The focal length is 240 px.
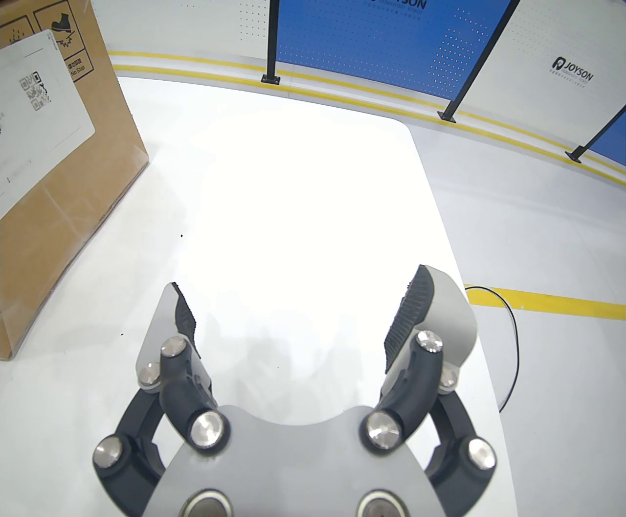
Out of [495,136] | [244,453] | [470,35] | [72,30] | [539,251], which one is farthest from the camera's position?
[495,136]

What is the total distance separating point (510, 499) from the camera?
145 mm

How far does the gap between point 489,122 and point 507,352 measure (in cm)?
206.3

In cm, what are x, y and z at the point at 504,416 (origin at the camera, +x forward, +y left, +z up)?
(66.8, -60.0, -47.2)

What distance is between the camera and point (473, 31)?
4.744 ft

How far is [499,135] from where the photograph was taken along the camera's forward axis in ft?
5.93

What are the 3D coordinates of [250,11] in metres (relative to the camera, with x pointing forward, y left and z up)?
(1.533, 0.393, 1.755)

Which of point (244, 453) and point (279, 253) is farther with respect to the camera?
point (279, 253)

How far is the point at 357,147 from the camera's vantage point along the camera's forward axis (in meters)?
0.33

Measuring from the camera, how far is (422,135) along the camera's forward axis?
63.36 inches

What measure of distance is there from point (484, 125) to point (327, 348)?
8.265ft

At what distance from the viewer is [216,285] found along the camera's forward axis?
20.2cm

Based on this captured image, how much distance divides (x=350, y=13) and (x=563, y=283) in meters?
2.06

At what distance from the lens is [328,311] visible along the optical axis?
0.20 metres

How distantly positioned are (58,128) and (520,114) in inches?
114.66

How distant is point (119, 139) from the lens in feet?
0.68

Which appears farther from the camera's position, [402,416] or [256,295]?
[256,295]

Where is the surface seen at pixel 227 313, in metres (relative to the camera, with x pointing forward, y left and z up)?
(0.192, 0.063, -0.045)

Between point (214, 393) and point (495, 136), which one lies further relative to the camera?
point (495, 136)

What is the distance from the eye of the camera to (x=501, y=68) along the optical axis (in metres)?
1.60

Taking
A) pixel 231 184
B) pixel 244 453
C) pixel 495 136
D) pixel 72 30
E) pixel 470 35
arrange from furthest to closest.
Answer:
pixel 495 136, pixel 470 35, pixel 231 184, pixel 72 30, pixel 244 453

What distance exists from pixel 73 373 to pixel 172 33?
2546 mm

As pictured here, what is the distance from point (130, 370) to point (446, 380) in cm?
19.4
